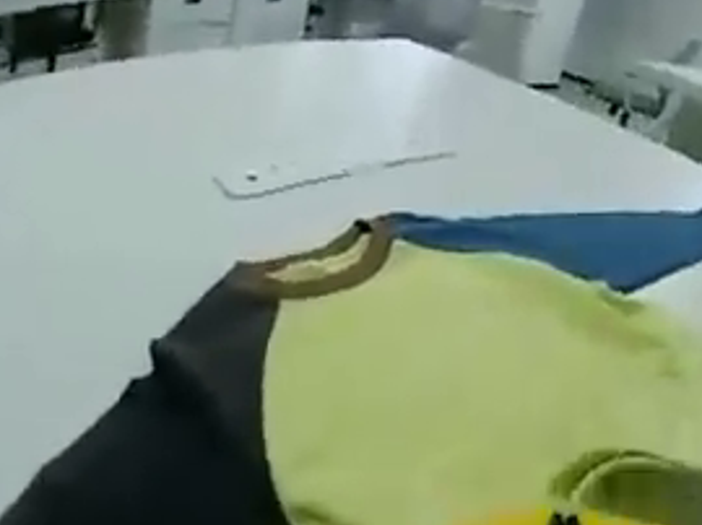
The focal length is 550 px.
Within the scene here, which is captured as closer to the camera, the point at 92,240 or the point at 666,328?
the point at 666,328

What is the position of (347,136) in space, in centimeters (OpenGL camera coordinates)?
(-1.0, 15.1, -66.3)

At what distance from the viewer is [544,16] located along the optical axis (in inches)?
158.97

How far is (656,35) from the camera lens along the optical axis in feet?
13.77

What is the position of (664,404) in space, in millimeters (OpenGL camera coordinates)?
(199, -95, -306)

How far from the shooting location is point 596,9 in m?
4.57

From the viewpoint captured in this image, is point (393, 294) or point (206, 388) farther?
point (393, 294)

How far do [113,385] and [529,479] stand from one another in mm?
246

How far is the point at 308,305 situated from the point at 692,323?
1.027ft

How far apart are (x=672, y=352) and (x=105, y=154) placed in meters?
0.59

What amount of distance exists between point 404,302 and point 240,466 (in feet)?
0.56

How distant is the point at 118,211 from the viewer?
469 millimetres

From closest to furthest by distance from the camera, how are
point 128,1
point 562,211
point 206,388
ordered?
point 206,388, point 562,211, point 128,1

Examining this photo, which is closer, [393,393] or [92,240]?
[393,393]

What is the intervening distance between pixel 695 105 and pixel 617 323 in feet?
7.59

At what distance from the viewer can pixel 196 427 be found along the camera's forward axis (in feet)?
0.92

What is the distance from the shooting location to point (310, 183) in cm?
54.4

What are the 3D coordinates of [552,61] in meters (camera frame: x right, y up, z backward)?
(1.664, 1.802, -4.365)

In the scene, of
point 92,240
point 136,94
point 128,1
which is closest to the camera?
point 92,240

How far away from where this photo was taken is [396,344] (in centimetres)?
34.4

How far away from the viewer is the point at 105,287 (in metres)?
0.38

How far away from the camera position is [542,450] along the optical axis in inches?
10.83

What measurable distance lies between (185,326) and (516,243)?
296mm
